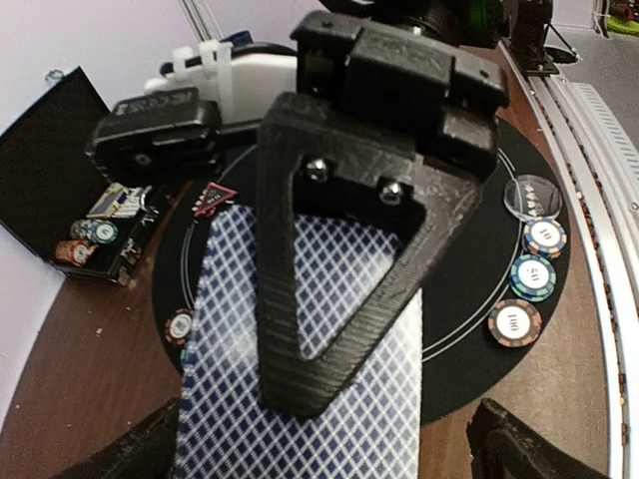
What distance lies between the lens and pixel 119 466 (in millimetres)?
54

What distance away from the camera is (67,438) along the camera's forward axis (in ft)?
0.869

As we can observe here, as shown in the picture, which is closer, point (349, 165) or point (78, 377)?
point (349, 165)

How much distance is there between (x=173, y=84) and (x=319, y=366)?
11.3 cm

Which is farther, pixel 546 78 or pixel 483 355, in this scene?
pixel 546 78

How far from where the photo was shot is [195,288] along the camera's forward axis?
342 mm

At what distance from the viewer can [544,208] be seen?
0.901 feet

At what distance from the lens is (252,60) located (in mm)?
108

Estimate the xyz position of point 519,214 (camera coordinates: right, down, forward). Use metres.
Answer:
(0.181, -0.034, 0.282)

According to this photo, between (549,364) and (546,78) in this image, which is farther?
(546,78)

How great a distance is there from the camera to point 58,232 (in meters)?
0.443

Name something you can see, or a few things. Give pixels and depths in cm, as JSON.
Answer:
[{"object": "held card", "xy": [300, 445], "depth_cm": 7.4}]

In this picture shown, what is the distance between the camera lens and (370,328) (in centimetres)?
8.3

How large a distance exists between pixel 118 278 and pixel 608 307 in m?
0.529

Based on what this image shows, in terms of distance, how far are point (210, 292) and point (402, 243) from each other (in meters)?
0.057

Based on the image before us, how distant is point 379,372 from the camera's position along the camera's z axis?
0.084 metres

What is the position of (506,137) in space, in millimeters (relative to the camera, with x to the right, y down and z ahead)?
(217, -136, 354)

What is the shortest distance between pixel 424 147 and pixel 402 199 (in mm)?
18
